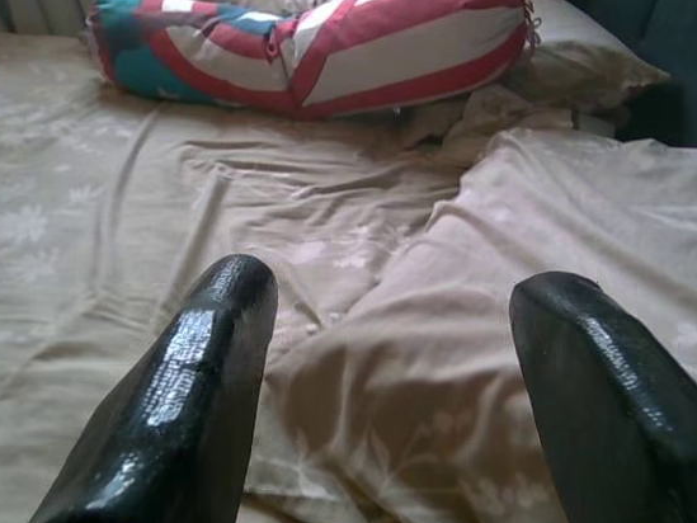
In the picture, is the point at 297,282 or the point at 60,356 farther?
the point at 297,282

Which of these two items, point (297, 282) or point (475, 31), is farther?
point (475, 31)

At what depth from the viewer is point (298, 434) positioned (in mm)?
375

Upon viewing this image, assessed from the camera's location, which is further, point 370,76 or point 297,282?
point 370,76

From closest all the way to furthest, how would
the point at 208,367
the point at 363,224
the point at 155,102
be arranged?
the point at 208,367
the point at 363,224
the point at 155,102

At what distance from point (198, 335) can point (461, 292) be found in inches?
13.55

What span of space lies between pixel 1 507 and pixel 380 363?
0.272 meters

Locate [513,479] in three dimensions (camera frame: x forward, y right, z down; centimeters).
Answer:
(30.4, 10.0, 13.2)

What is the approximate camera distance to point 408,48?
29.04 inches

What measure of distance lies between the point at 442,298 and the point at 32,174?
0.641 m

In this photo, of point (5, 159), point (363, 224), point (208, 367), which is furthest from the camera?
point (5, 159)

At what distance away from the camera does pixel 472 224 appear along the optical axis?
488mm

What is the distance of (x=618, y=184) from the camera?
1.799 ft

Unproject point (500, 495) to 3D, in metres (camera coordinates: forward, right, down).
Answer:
(0.306, 0.093, 0.143)

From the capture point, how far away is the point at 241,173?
74.6 cm

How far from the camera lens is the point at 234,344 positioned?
0.072m

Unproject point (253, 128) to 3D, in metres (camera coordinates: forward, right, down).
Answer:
(0.858, -0.161, -0.223)

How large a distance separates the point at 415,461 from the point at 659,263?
0.267 meters

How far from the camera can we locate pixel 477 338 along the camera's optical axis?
13.94 inches

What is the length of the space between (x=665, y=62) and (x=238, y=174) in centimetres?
70.6

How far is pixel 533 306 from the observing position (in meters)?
0.094

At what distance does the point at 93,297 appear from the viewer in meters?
0.518

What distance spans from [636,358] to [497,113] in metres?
0.778
